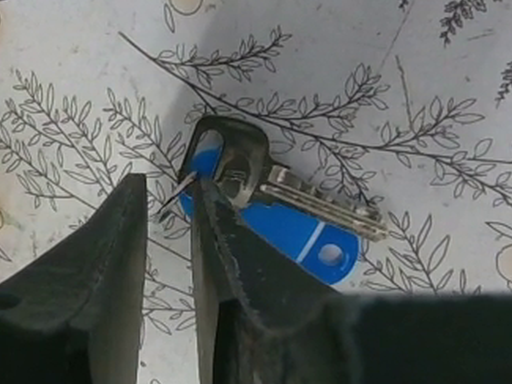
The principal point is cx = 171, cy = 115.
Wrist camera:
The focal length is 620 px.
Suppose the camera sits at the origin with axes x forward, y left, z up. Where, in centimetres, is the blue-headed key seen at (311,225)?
[15.2, -3.5, -2.7]
